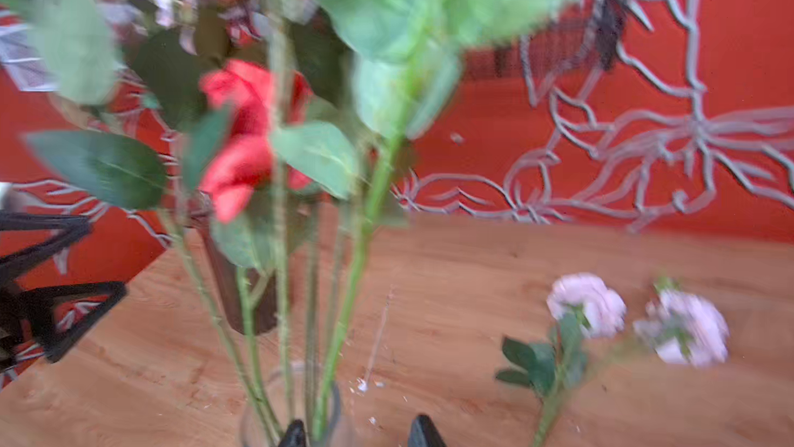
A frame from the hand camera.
Suppose a bug flipped the camera feed horizontally. Would the stem at (554,401) then show up to the right or left of the red bloom at (237,85)?
Answer:
left
If the image's left-right axis were kept as is, which side of the stem at (554,401) would the red bloom at (237,85) be on: right or left?
Answer:
left
Suppose the picture is drawn on a screen starting at its top row. Which shows up first, the stem at (554,401) or the red bloom at (237,85)?
Answer:
the red bloom
If you convert top-origin pixel y to y-up coordinates using y' = height - y, which has the smaller y', the red bloom at (237,85) or the stem at (554,401)?
Answer:
the stem
